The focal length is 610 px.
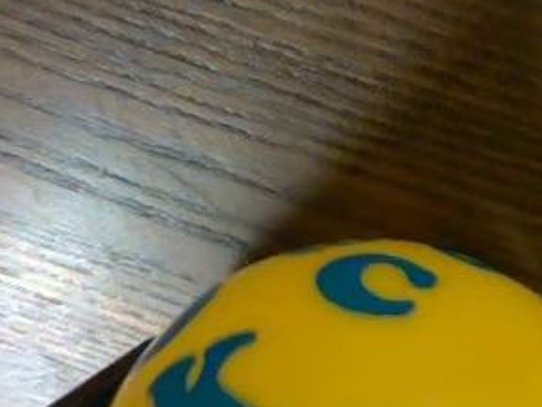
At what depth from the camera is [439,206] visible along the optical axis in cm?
9.1

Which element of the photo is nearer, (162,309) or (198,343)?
(198,343)

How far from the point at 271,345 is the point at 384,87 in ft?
0.133

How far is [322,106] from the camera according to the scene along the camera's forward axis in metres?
0.091

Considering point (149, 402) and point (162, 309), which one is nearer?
point (149, 402)

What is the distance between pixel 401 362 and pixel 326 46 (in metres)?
0.046

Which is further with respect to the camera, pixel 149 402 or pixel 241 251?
pixel 241 251

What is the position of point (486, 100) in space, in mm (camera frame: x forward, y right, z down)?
(82, 30, -14)

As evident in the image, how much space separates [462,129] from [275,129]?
0.028 m

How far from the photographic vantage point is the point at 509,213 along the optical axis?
0.088 meters

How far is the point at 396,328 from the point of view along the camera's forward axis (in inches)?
2.57

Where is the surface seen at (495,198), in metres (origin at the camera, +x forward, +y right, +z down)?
(0.088, 0.034, -0.001)

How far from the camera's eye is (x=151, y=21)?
94mm

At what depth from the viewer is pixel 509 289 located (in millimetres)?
74

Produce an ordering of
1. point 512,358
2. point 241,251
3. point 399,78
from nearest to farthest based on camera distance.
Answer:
point 512,358, point 399,78, point 241,251

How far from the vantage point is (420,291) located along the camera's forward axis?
2.75 inches

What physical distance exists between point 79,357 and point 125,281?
0.021m

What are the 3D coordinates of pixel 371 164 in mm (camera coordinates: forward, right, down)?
(92, 15, -6)

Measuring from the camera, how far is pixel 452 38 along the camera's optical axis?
0.080 m

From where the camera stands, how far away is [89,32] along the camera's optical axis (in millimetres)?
99

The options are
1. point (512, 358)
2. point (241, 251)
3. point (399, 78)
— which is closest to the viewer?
point (512, 358)

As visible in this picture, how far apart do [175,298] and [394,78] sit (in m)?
0.056
